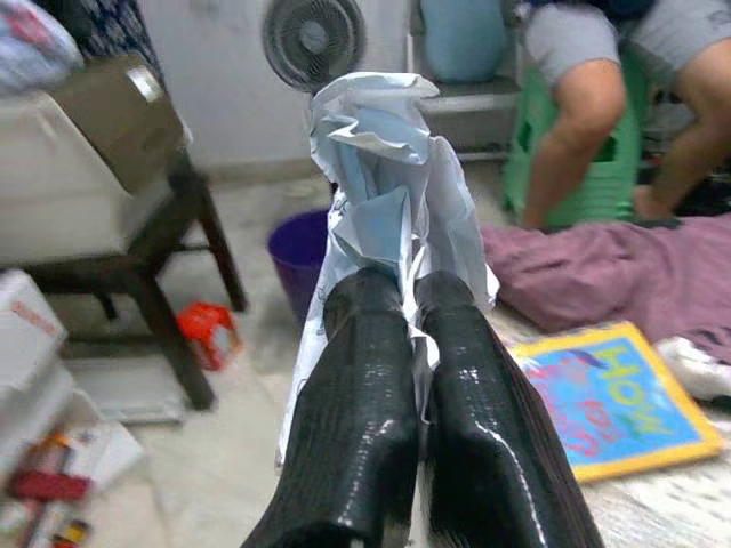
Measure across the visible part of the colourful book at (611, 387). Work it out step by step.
True size ≈ 16.6 cm
Edge pixels: (581, 330), (654, 469)
Size in the image = √((654 - 581)² + (469 - 330)²) = 157 px
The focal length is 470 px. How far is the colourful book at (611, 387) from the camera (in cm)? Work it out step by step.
Depth = focal length · true size / size in the image = 470 · 16.6 / 157 = 49.7 cm
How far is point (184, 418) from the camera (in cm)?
102.8
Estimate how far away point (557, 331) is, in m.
0.582
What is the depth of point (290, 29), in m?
1.067
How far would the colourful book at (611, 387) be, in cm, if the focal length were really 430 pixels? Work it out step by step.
Depth = focal length · true size / size in the image = 430 · 16.6 / 157 = 45.5 cm
